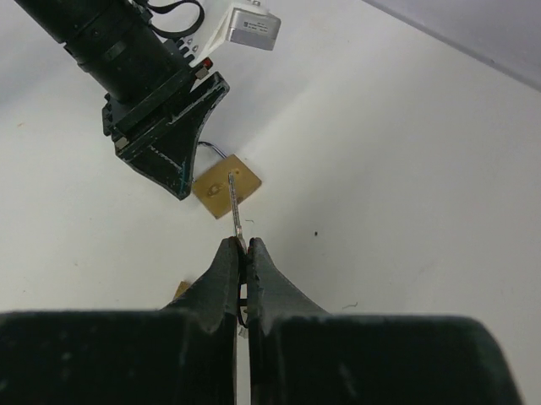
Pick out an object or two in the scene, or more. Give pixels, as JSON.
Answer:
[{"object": "key", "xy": [235, 202]}]

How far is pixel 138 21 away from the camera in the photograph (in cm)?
24.6

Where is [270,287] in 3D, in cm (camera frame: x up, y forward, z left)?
(-2.1, 9.2, 0.0)

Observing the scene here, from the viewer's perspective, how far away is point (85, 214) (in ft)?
1.322

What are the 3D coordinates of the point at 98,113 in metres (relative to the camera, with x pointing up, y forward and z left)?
(0.118, 0.468, 0.228)

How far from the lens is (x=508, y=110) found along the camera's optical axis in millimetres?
490

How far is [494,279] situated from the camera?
0.385 metres

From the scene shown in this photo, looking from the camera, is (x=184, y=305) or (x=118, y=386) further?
(x=184, y=305)

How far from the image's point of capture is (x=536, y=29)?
487 mm

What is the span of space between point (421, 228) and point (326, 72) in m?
0.248

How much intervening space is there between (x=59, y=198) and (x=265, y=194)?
0.240 meters

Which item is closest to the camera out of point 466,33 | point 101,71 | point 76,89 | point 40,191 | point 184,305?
point 184,305

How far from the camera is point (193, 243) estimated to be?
392 millimetres

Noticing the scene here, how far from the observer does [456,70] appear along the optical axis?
520mm

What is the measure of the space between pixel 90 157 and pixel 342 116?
32.1 centimetres

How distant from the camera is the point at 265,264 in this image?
0.111 meters

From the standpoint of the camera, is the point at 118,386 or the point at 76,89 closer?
the point at 118,386

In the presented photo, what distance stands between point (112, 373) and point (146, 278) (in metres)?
0.367
